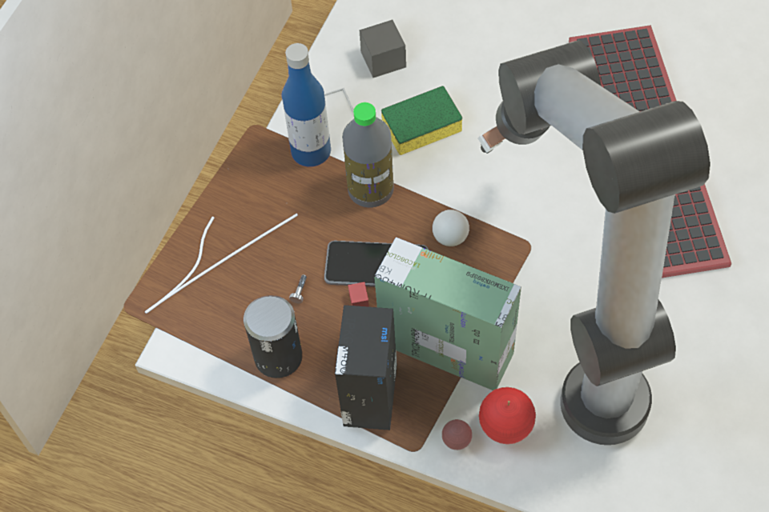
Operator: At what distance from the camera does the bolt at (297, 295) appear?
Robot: approx. 6.0 feet
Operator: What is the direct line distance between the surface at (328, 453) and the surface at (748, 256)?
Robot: approx. 2.9 feet
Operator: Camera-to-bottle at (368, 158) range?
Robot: approx. 6.0 feet
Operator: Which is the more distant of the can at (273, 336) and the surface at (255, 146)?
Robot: the surface at (255, 146)
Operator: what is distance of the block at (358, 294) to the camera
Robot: approx. 6.0 feet
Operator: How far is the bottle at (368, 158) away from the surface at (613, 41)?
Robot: approx. 1.6 feet
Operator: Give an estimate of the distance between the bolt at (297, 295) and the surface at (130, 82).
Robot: approx. 2.1 feet
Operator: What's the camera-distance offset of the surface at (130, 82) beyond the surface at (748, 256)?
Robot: approx. 1.4 feet
